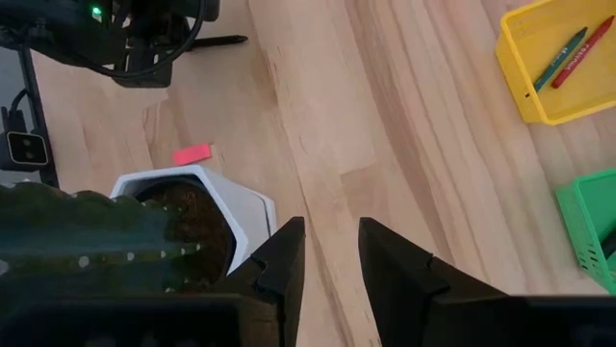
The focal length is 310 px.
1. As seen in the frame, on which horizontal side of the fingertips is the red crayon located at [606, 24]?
Right.
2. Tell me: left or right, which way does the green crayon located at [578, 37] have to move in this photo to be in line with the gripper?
Left.
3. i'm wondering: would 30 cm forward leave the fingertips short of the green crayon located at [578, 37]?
No.
